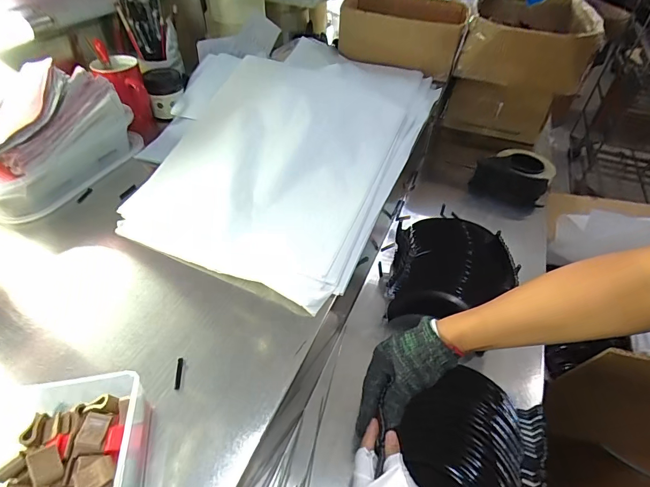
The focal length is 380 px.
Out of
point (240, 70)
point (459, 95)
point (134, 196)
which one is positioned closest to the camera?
point (134, 196)

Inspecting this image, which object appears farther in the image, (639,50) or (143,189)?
(639,50)

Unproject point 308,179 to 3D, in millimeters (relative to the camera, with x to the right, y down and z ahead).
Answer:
(-25, -99, 588)

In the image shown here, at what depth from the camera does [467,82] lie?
0.96m

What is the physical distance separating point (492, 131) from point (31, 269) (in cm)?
106.1

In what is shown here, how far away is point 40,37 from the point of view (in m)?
0.67

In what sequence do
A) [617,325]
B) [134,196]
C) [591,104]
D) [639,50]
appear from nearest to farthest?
[617,325]
[134,196]
[639,50]
[591,104]

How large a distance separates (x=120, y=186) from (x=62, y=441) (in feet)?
1.36

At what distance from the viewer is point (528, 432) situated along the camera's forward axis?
426 millimetres

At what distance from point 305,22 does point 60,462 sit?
1.11m

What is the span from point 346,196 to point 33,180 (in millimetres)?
445

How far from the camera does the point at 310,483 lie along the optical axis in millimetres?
454

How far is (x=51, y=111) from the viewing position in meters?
0.53

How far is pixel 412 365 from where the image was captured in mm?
433

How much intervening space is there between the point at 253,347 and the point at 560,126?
2.68 metres

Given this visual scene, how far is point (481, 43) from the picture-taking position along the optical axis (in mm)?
850

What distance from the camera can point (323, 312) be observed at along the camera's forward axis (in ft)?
1.49

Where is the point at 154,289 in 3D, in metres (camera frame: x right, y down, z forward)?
(-0.212, 0.057, 0.472)

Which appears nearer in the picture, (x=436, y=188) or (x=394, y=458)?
(x=394, y=458)

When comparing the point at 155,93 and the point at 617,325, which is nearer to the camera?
the point at 617,325

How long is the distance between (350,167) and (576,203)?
24.61 inches

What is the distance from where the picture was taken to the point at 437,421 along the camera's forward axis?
1.447 ft

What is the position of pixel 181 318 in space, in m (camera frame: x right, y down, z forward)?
(-0.167, 0.087, 0.441)
